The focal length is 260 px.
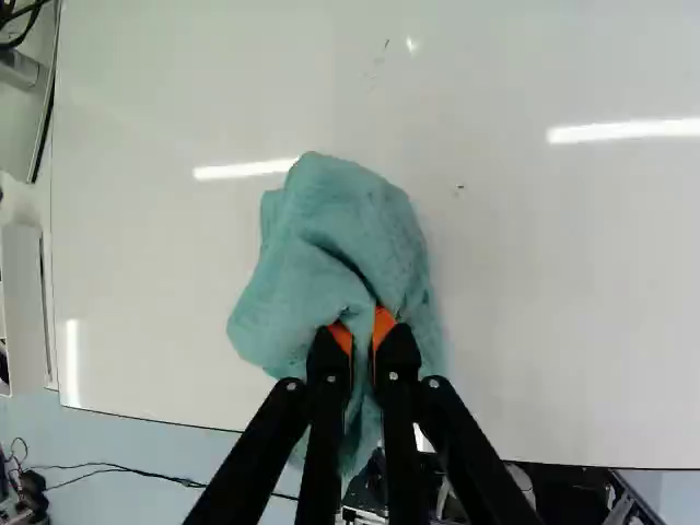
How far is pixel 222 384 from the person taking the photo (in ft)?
0.805

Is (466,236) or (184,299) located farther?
(184,299)

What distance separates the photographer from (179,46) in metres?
0.259

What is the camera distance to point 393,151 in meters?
0.210

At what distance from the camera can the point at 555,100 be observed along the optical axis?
7.17 inches

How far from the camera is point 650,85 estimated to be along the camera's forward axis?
168 millimetres

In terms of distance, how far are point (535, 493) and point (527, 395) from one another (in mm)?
623

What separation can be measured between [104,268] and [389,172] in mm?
322

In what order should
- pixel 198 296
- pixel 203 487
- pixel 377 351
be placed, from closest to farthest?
pixel 377 351 → pixel 198 296 → pixel 203 487

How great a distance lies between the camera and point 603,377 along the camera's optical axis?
17.5 cm

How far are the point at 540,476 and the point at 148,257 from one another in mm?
846

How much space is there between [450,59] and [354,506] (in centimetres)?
62.7

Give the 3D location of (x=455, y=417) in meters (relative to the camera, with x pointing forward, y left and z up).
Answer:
(0.106, -0.039, -0.060)

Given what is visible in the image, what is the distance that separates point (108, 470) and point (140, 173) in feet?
6.690

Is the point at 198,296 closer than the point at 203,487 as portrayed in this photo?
Yes

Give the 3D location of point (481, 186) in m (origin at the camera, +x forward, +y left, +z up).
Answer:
(0.194, -0.091, 0.063)

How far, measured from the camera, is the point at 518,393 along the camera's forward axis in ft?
0.616

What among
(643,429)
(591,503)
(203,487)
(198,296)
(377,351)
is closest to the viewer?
(377,351)

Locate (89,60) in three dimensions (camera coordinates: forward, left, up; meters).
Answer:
(0.291, 0.318, 0.248)

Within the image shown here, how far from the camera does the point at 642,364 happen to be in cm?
17.0

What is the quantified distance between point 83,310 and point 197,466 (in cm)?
140.0

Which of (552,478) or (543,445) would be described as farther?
(552,478)

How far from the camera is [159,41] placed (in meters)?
0.266
